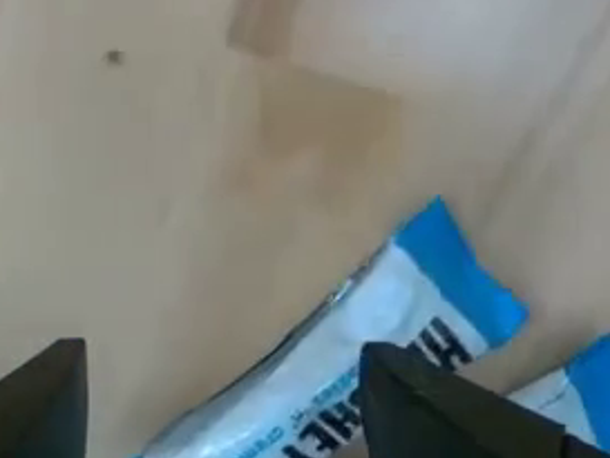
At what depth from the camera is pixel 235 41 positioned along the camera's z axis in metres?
0.138

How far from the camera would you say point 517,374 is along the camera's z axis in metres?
0.169

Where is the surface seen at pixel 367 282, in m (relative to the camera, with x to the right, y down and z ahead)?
(0.012, 0.011, 0.149)

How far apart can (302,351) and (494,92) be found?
62 millimetres

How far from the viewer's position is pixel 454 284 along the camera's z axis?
15.0cm

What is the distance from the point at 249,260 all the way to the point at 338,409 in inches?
1.38

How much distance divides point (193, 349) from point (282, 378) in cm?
2.3

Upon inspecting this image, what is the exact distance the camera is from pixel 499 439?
79 millimetres

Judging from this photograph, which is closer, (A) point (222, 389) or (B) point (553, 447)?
(B) point (553, 447)

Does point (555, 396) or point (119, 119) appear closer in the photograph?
point (119, 119)

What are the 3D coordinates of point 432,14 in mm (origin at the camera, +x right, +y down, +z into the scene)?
(23, -40, 141)

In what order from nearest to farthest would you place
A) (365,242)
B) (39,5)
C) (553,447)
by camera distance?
(553,447) < (39,5) < (365,242)

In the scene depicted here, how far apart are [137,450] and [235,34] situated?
0.096 metres

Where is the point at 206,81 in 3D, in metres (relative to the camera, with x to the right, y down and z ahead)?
(-0.019, -0.028, 0.139)

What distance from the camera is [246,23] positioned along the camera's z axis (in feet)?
0.450

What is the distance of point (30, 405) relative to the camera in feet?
0.250

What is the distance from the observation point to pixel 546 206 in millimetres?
157

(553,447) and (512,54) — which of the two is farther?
(512,54)

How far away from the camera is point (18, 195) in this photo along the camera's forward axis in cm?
14.1

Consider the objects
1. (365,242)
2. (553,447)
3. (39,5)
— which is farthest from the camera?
(365,242)

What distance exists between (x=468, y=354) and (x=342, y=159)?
0.152 ft

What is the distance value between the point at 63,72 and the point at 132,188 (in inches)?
1.05

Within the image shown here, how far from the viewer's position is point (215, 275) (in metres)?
0.152
